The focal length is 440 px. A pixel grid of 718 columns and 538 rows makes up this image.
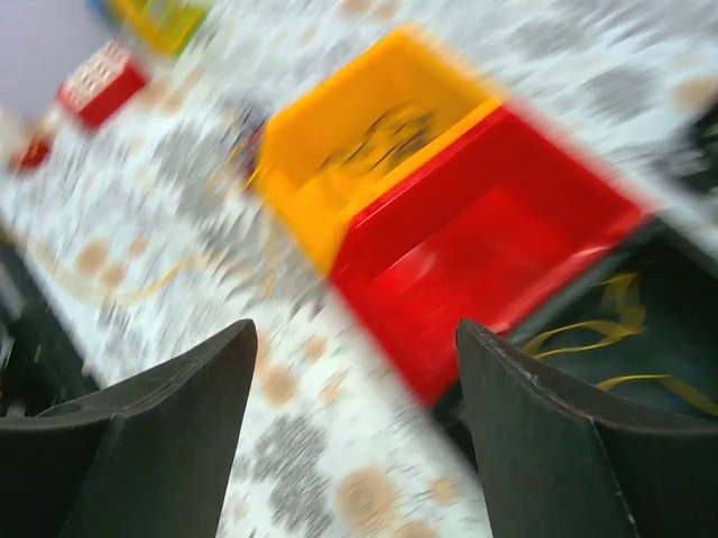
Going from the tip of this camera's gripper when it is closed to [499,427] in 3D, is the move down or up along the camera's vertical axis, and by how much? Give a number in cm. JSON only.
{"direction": "down", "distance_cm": 1.8}

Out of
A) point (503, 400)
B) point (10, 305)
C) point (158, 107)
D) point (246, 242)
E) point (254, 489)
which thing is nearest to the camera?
point (503, 400)

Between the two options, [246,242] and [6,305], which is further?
[6,305]

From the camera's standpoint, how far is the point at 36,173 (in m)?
0.523

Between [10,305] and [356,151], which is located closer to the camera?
[356,151]

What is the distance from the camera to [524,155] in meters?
0.307

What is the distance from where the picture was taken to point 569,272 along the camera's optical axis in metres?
0.248

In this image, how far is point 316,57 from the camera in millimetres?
484

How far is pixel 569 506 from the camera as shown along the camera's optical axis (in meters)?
0.071

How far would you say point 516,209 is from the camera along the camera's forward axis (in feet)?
1.161

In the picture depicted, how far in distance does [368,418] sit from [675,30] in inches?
16.83

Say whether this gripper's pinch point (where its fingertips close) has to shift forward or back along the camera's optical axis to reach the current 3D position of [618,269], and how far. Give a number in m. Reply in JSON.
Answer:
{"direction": "forward", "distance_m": 0.101}

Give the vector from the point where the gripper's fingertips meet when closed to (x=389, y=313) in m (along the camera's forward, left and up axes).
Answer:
(0.153, -0.022, -0.008)

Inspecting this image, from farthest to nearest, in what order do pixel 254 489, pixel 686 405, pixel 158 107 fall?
pixel 158 107 → pixel 254 489 → pixel 686 405

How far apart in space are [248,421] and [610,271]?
0.272 meters

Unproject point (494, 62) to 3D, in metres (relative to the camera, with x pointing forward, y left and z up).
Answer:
(0.422, -0.130, 0.204)

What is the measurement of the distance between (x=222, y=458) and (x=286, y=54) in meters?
0.489

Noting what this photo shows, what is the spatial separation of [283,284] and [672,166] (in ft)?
1.014

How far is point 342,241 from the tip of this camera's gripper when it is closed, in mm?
162

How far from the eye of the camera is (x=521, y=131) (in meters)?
0.295

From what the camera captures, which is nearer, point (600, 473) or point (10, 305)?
point (600, 473)

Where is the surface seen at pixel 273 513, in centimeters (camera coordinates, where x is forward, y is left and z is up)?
(30.9, 6.1, -17.0)

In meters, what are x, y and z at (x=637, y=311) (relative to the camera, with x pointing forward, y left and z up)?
(0.296, -0.189, -0.025)

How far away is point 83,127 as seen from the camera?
514mm

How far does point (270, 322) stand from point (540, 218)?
9.12 inches

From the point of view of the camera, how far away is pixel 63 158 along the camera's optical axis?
1.713ft

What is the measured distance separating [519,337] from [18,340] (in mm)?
470
